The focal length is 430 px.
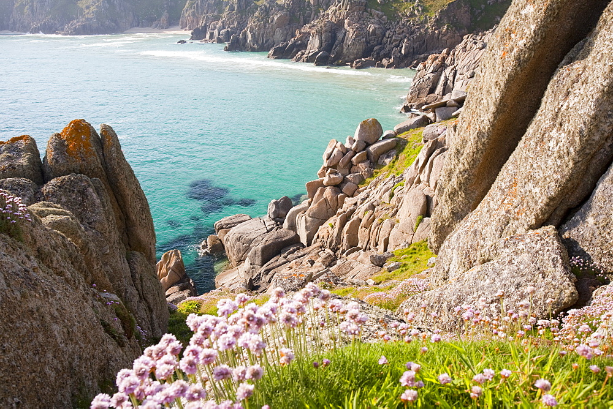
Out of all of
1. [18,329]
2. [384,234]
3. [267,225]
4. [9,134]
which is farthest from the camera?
[9,134]

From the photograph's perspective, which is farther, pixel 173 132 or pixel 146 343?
pixel 173 132

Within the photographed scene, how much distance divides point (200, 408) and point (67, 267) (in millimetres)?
10872

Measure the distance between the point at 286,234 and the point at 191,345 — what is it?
1386 inches

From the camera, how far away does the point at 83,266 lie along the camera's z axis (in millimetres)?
15344

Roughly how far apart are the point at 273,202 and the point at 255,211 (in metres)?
6.63

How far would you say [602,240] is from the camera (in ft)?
39.6

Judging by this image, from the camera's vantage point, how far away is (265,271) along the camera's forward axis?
36375mm

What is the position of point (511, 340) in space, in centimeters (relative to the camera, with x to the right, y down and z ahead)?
(359, 237, 751)

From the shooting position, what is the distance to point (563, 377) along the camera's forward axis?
524cm

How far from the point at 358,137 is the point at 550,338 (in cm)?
3702

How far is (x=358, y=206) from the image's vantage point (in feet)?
120

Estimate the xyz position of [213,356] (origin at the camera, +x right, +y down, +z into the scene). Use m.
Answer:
(-0.97, 1.58, 4.47)

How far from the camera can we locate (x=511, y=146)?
1681 centimetres

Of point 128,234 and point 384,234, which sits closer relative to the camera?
point 128,234

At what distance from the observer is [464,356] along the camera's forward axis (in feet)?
19.8

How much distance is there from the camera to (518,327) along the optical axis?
7.11 m

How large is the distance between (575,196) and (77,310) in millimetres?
14558

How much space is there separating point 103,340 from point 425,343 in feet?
28.5

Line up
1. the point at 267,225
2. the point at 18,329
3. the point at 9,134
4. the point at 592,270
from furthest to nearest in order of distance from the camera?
the point at 9,134
the point at 267,225
the point at 592,270
the point at 18,329

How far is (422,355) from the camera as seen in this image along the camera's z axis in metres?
6.77

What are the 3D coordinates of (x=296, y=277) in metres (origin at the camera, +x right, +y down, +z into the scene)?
(-0.59, 4.30, 25.19)

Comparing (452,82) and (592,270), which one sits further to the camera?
(452,82)
